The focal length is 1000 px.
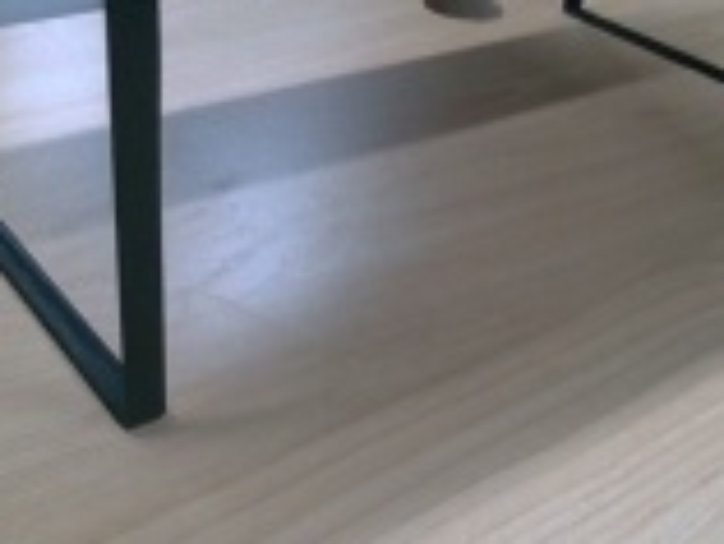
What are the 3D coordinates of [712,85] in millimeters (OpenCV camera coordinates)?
(191, -102, 568)

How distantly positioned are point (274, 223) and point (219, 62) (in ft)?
0.54

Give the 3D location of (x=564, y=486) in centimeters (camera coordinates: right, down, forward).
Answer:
(5.7, 6.1, 28.8)

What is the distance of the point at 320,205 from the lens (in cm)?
40.9

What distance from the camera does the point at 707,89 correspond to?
0.56 m

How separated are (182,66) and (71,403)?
26.6 cm

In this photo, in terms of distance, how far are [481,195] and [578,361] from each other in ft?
0.37

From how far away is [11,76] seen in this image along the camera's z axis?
47.9 cm

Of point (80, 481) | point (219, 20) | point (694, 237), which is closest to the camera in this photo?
point (80, 481)

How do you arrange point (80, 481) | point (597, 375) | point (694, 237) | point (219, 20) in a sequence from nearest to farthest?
point (80, 481), point (597, 375), point (694, 237), point (219, 20)

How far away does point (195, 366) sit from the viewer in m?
0.31

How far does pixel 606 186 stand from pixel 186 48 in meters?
0.23

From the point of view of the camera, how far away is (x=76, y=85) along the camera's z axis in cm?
48.1

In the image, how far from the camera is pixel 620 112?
521mm

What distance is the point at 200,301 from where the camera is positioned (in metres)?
0.34

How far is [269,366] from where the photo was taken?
317 millimetres

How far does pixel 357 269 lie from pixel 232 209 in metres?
0.06

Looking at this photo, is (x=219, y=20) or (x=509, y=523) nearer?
(x=509, y=523)

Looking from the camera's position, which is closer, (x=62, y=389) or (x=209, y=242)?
(x=62, y=389)

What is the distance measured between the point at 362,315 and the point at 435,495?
0.280 feet

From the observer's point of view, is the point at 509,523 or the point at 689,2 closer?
the point at 509,523

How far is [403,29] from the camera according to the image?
23.43 inches

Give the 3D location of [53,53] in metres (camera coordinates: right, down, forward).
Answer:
(-0.160, -0.113, 0.510)
